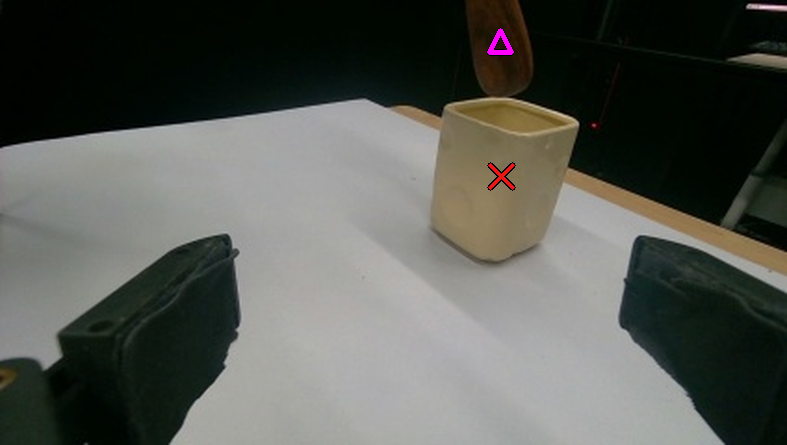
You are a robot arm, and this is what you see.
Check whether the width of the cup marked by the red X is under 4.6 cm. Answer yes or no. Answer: no
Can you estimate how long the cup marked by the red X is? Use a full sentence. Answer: The estimated length of the cup marked by the red X is 13.7 cm.
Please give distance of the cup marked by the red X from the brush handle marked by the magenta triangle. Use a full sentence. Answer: The cup marked by the red X and the brush handle marked by the magenta triangle are 9.3 cm apart.
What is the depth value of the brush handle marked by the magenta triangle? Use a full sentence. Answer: The camera sees the brush handle marked by the magenta triangle at a depth of 21.5 cm.
